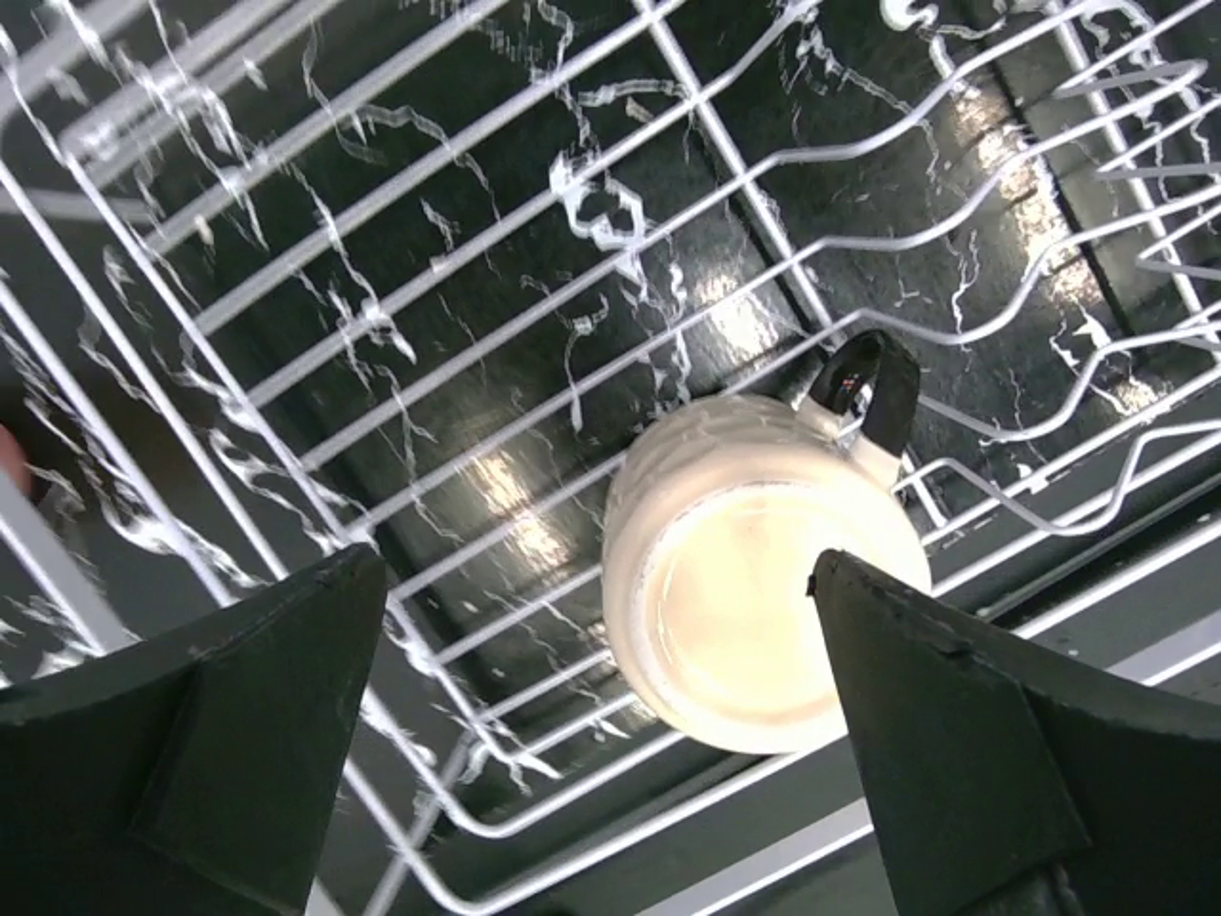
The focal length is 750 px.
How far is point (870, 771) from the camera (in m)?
0.119
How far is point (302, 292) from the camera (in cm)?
27.9
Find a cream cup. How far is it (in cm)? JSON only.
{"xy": [762, 573], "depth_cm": 18.0}
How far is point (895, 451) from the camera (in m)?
0.187
